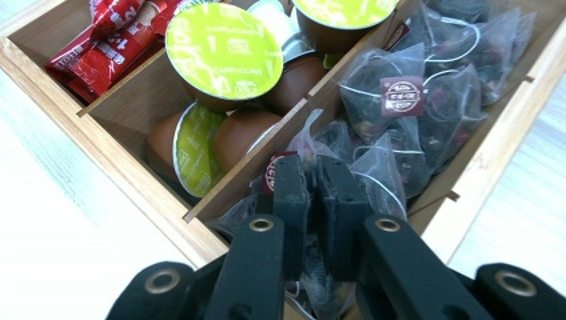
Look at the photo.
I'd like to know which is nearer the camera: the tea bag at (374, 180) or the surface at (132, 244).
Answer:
the tea bag at (374, 180)
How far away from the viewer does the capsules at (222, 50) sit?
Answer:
around 12.8 centimeters
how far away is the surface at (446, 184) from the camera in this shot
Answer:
around 12.0 centimeters
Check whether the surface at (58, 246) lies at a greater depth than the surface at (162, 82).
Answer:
yes
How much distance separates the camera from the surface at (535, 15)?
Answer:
around 16.0 centimeters
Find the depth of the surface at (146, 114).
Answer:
around 15.1 centimeters
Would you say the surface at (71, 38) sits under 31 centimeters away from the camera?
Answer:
yes
